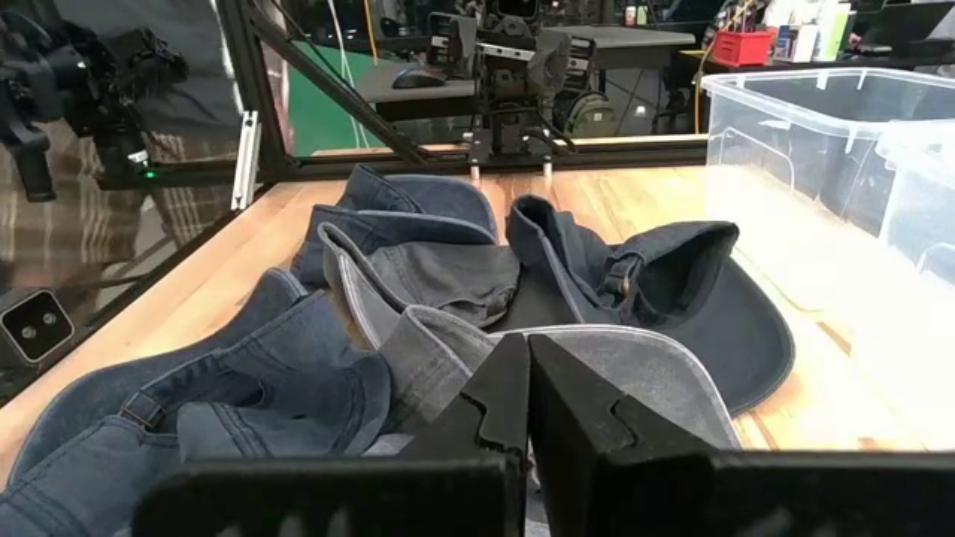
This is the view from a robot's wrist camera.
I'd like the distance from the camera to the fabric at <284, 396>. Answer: 281 mm
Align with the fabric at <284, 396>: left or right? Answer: left
